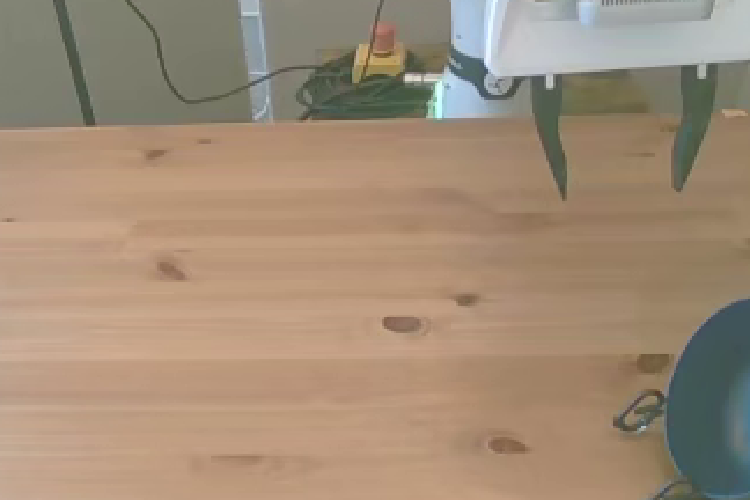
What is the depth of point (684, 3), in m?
0.625
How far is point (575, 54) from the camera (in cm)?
63.8
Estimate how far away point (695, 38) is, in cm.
63.0
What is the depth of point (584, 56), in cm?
63.8
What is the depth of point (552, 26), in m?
0.632
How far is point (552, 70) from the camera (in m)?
0.644
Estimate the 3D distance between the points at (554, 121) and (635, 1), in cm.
10.0
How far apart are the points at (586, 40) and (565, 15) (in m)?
0.023
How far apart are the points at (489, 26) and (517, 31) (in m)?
0.020
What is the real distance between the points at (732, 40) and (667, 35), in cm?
4.5
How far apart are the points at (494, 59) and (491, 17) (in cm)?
3.0
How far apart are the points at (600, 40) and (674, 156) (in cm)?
11.3
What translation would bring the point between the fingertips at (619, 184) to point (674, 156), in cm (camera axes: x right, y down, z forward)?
3.8, -2.1, -1.2
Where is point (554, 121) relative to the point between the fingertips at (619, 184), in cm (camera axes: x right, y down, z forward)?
-5.5, -4.5, -2.7
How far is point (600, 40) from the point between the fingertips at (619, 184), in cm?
11.8
